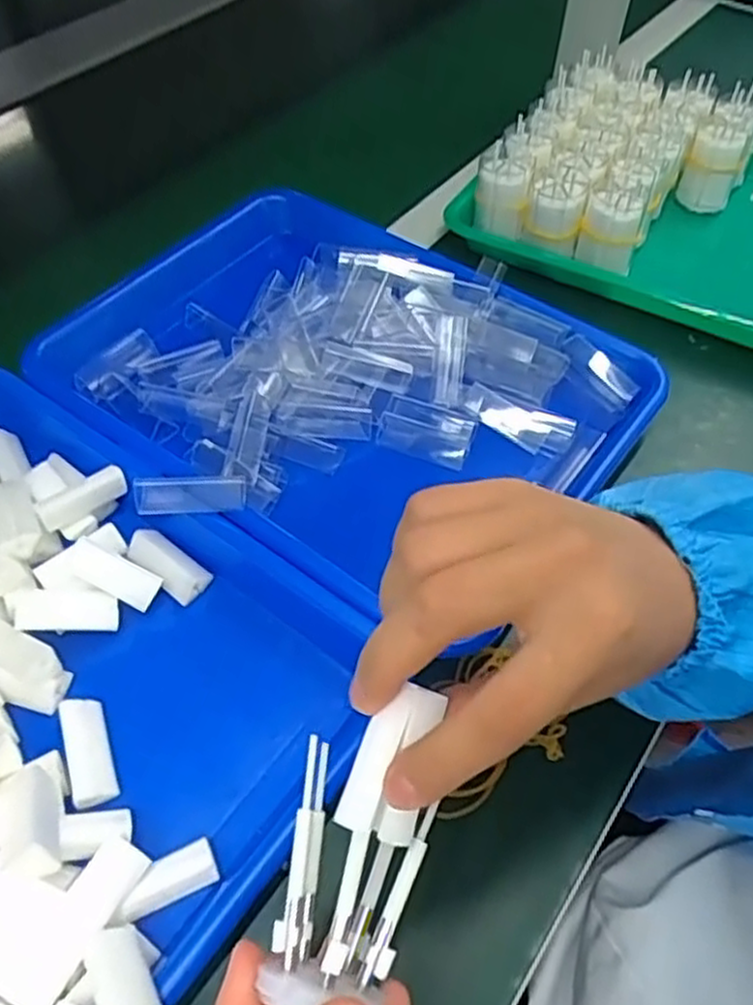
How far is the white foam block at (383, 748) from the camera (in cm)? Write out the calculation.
Edge pixels: (418, 686), (363, 833)
Physical span ≈ 4.7 cm
Span in pixels = sqrt((418 - 363)^2 + (833 - 686)^2) = 157 px
Focal length ≈ 750 px
Distance = focal length * physical span / span in pixels = 750 * 4.7 / 157 = 22.5 cm
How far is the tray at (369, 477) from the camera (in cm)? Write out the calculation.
Edge pixels: (22, 360), (664, 396)
Physical span ≈ 40.7 cm
Span in pixels = sqrt((664 - 22)^2 + (396 - 360)^2) = 643 px
Distance = focal length * physical span / span in pixels = 750 * 40.7 / 643 = 47.5 cm
